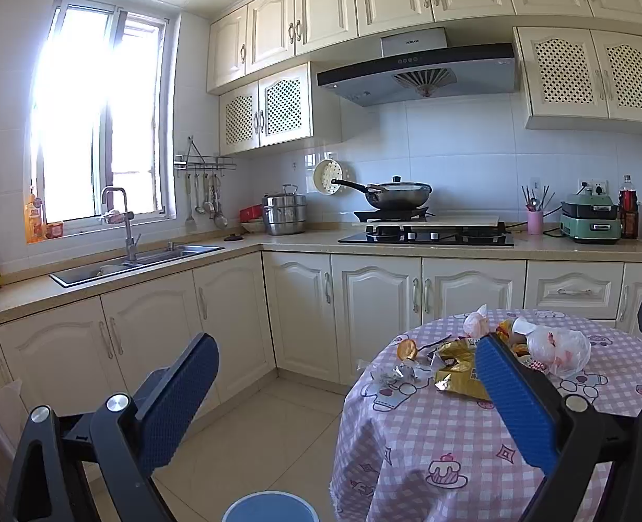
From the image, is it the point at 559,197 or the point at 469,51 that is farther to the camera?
the point at 559,197

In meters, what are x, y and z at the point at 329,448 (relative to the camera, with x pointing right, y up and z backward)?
(0.021, -0.783, -1.190)

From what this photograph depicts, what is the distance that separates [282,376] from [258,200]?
4.134 ft

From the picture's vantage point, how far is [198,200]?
1.937m

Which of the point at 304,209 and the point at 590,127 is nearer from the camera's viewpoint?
the point at 590,127

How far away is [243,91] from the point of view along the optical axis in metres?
1.850

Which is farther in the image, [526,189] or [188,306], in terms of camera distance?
[526,189]

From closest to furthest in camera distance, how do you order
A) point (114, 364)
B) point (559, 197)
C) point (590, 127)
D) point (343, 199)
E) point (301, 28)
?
point (114, 364)
point (590, 127)
point (559, 197)
point (301, 28)
point (343, 199)

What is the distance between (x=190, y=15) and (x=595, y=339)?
260.5 centimetres

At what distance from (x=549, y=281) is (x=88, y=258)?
2024 mm

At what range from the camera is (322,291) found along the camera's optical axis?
148.3 centimetres

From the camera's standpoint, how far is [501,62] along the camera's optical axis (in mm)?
954

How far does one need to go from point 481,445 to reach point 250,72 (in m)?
1.985

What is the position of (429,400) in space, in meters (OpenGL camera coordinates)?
(0.155, -0.207, -0.425)

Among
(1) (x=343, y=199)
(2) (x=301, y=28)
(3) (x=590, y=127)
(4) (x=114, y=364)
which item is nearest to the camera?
(4) (x=114, y=364)

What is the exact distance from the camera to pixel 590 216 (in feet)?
2.984

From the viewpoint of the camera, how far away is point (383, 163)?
1790mm

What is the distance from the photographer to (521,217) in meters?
1.430

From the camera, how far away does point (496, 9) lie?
903mm

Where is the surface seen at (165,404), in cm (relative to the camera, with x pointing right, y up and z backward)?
(-4.6, -4.2, -8.0)

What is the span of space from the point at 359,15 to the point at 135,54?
55.47 inches

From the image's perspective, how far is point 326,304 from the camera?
1487mm

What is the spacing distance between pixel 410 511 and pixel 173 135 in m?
2.044
